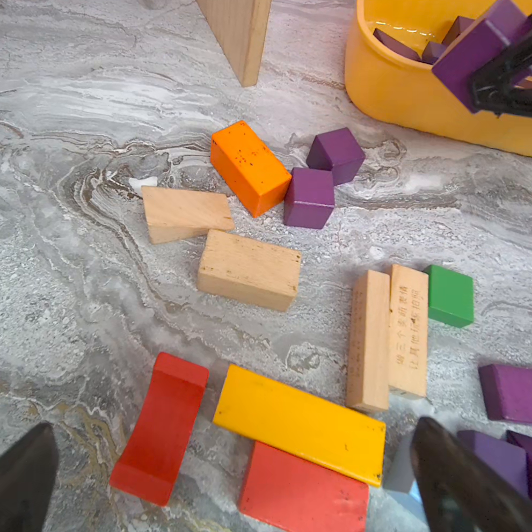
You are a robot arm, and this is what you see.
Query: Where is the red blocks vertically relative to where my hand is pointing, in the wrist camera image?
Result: Down by 4.0 inches
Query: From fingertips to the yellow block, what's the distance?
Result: 4.4 inches
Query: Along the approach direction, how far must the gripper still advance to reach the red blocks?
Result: 1.6 inches
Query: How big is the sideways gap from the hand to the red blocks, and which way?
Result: Right by 1.3 inches
